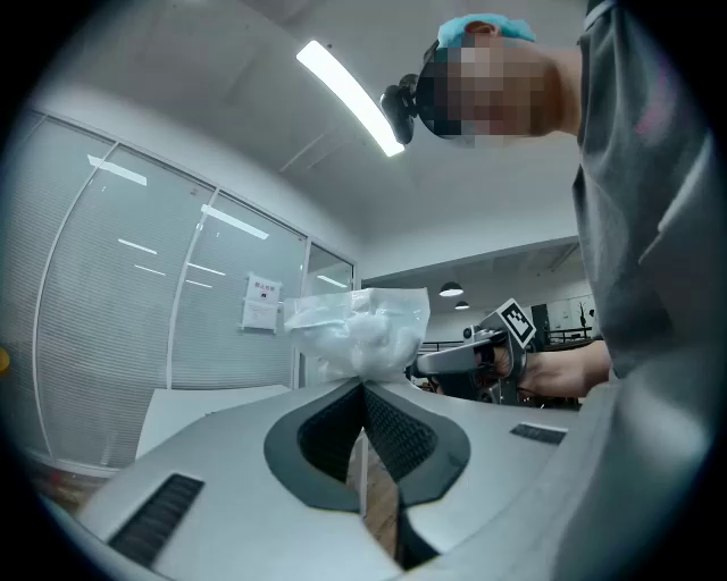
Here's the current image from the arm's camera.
What depth does the camera see the spot at (387,260) at? No need to be exact.
256 centimetres
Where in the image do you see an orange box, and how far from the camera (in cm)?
This image doesn't seem to have an orange box in it.
